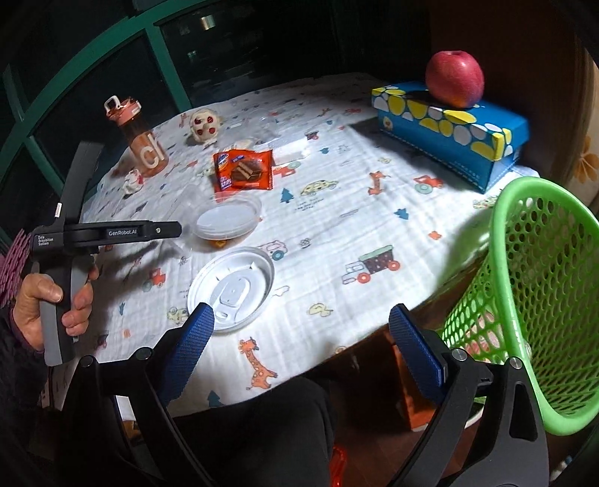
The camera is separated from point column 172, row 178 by 43 cm.
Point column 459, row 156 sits 23 cm from the camera.
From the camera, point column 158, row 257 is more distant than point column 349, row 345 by 12 cm.
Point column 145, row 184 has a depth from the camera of 46 cm.
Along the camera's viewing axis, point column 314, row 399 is 27 cm out.
